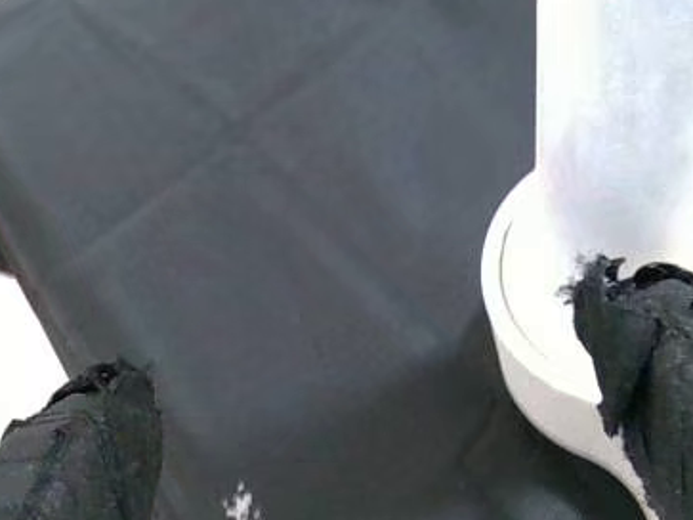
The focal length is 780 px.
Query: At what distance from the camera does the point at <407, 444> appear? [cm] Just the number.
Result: 25
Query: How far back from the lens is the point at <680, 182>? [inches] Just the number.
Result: 5
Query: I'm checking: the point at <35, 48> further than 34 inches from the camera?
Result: No.
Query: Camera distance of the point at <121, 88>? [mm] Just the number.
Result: 385
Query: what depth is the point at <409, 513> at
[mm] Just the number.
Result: 235
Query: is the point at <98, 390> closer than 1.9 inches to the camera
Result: No.
